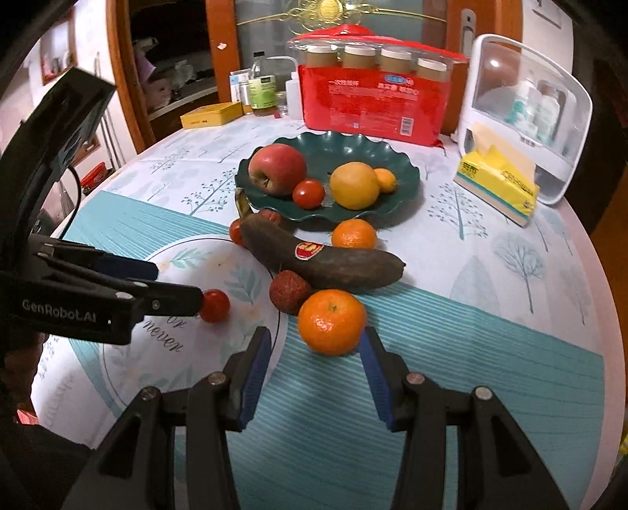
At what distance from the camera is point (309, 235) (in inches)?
9.43

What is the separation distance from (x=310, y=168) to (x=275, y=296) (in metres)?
0.220

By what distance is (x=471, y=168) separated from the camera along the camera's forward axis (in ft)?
0.893

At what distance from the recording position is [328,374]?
15.5 cm

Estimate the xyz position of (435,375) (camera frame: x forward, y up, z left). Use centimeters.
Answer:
(14.8, -7.7, -8.8)

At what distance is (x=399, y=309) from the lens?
0.606 ft

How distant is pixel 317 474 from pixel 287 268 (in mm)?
152

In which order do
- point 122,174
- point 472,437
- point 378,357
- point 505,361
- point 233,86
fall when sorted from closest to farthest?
1. point 472,437
2. point 378,357
3. point 505,361
4. point 122,174
5. point 233,86

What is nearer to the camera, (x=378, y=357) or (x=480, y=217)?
(x=378, y=357)

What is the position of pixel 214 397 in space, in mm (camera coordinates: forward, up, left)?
(66, -42, 33)

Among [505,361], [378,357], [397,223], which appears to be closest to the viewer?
[378,357]

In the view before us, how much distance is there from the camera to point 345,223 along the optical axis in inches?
8.02

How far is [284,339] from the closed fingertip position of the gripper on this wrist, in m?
0.052

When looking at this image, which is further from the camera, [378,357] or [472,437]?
[378,357]

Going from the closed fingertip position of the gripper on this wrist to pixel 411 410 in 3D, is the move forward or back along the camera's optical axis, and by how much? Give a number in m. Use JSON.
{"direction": "back", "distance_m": 0.066}

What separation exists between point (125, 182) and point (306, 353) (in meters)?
0.533

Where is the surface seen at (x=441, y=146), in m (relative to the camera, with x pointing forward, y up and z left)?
(0.405, 0.261, -0.267)

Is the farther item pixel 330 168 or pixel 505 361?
pixel 330 168

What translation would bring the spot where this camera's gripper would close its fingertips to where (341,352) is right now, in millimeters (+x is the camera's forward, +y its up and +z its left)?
(18, -16, -16)

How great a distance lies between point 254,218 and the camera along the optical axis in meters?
0.197

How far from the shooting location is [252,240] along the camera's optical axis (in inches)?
7.67

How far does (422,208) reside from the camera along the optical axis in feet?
0.879

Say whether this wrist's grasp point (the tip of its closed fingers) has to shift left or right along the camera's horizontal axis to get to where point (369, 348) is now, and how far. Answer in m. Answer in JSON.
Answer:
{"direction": "right", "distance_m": 0.023}

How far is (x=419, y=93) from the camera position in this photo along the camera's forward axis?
0.309 m

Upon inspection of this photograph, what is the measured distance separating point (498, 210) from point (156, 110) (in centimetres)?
166.1

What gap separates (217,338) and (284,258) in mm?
83

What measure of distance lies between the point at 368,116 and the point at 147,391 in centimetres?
49.1
